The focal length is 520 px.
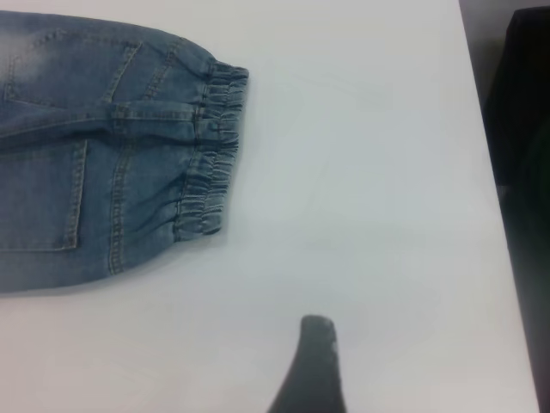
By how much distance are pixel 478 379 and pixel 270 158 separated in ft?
0.880

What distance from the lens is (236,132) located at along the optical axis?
0.512m

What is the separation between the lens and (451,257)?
1.510 feet

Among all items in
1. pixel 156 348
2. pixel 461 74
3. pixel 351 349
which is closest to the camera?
pixel 351 349

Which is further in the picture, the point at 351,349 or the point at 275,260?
the point at 275,260

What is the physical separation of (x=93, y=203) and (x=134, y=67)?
0.561ft

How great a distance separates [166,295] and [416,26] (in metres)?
0.430

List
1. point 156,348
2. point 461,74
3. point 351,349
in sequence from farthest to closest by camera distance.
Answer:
point 461,74
point 156,348
point 351,349

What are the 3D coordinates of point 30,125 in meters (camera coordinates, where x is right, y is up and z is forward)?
(-0.227, 0.082, 0.500)

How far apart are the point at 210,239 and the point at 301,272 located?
0.286 ft

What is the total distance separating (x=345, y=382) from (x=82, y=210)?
1.359 ft

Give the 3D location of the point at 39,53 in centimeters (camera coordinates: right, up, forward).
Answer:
(-25.4, 17.3, 58.0)

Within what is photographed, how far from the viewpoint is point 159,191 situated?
469 mm

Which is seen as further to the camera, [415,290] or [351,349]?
[415,290]

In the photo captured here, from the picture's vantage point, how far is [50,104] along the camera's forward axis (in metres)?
0.531

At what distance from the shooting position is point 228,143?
0.500 metres

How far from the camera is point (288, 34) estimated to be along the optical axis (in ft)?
2.030

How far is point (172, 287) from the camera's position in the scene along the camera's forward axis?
0.448 metres

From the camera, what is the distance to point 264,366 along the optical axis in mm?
413

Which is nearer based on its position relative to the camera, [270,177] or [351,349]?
[351,349]

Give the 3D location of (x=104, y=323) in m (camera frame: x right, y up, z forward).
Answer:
(-0.136, -0.092, 0.433)

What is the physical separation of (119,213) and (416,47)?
383 mm

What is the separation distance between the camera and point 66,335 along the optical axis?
428 mm
